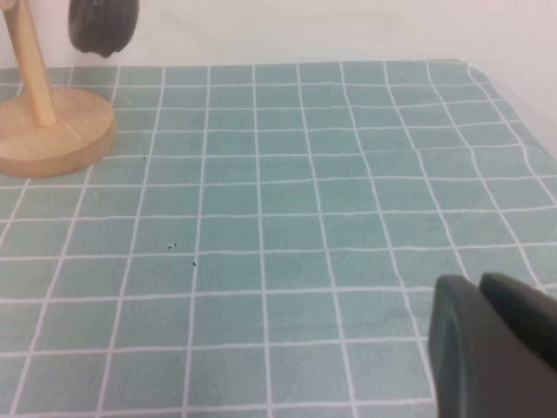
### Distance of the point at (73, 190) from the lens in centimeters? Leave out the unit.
44.8

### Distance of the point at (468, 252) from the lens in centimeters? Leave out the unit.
39.7

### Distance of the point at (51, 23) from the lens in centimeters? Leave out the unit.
57.5

